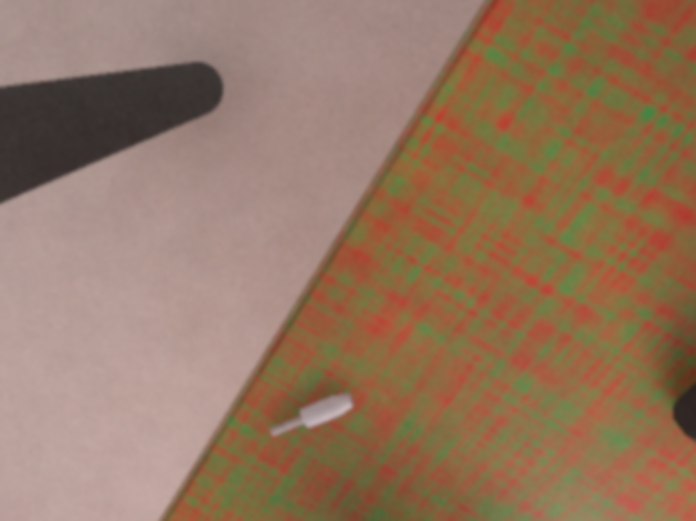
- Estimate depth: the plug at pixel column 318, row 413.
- 12.3in
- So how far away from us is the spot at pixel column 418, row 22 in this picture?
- 44.7in
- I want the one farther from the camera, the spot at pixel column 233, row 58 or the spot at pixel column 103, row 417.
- the spot at pixel column 103, row 417
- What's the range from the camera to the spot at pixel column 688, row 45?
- 10.7in
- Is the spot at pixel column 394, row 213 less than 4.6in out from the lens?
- no
